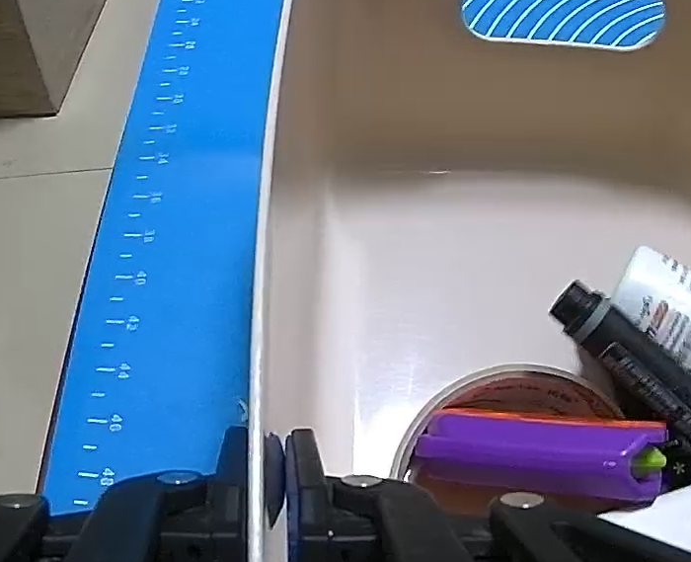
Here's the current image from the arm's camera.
Are the camera and pixel (318,288) less than 600mm apart? yes
Camera-wise, pixel (233,483) or pixel (93,336), which is closer? pixel (233,483)
So how far away from us is pixel (503,423) in this picture? 201mm
What depth does the camera see pixel (22,361) at? 758mm
Tell me the distance from the camera to pixel (364,24). 249mm
From where this photo was taken, how far away is pixel (211,441)? 239mm
How far are pixel (503,423) and pixel (364,24) from each other? 143mm
